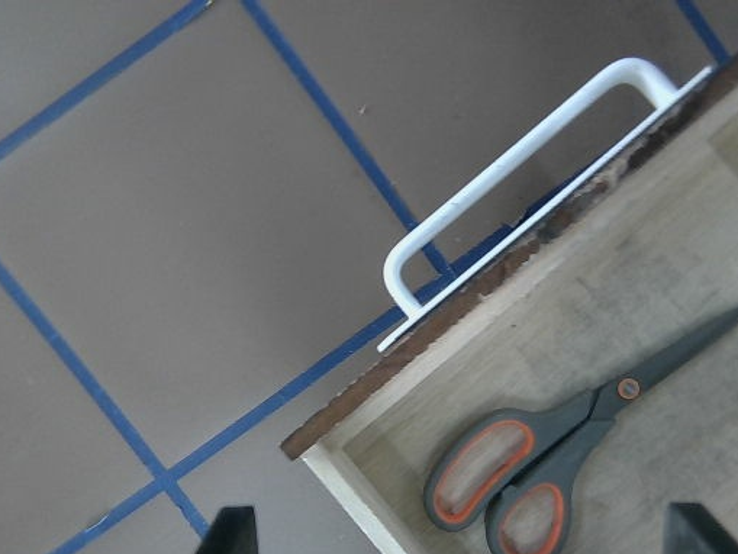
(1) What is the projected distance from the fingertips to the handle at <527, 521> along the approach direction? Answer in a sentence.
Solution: That'd be 17.8 centimetres.
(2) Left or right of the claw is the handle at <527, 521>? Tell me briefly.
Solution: right
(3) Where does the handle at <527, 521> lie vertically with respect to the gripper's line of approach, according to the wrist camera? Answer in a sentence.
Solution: It's 9.0 centimetres down.
